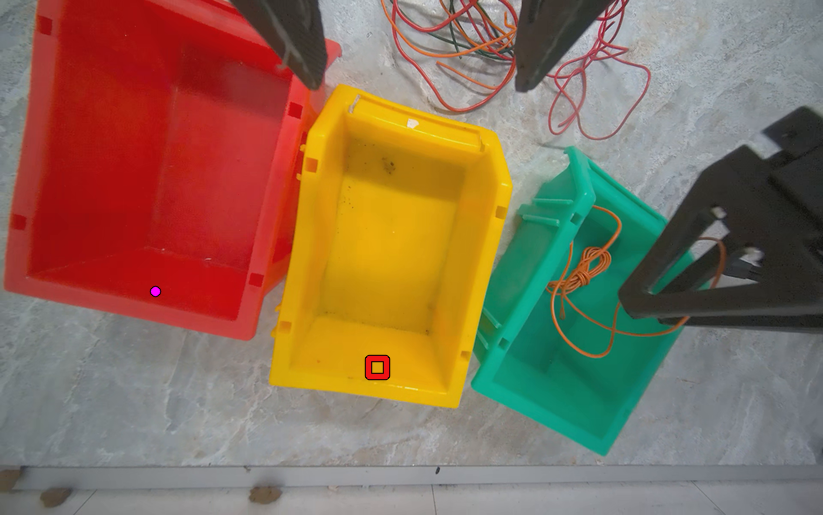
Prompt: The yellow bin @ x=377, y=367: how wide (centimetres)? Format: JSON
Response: {"result_cm": 12}

